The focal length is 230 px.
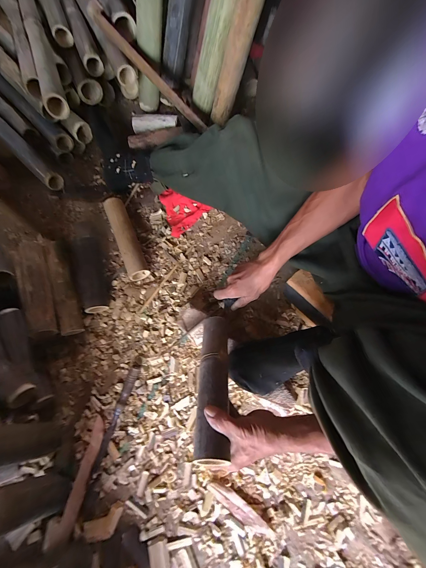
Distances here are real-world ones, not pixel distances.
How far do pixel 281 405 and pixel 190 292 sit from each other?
1.141ft

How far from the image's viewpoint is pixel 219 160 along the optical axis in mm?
511

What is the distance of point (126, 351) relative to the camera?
0.590 metres

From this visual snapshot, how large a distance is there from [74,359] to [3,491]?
264 millimetres

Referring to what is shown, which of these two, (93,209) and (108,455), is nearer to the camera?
(108,455)

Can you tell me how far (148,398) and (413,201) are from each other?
1.969 ft

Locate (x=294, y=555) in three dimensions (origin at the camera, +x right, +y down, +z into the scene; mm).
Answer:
(161, 539, 443)

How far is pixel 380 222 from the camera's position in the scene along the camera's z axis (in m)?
0.264

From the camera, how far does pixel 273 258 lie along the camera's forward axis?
0.461 m

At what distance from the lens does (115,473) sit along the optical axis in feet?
1.640

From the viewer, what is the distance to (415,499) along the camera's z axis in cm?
10.7

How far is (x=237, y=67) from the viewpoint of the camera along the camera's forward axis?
24.22 inches

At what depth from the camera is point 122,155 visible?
2.228 ft

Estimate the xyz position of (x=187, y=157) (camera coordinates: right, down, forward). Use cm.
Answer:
(-6.3, -30.4, 56.0)

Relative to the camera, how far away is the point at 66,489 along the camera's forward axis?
0.476 metres

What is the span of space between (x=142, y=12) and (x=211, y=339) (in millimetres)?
900

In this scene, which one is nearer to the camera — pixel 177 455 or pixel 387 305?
pixel 387 305

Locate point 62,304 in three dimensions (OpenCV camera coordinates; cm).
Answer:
(-39.1, 5.6, 58.4)

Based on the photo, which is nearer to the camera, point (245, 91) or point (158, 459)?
point (158, 459)

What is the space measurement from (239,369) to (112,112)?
0.964m

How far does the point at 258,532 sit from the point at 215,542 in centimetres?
9.0

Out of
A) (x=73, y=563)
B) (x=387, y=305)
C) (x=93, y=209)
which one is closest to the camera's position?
(x=387, y=305)

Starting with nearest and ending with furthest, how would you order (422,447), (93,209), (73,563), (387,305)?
(422,447)
(387,305)
(73,563)
(93,209)
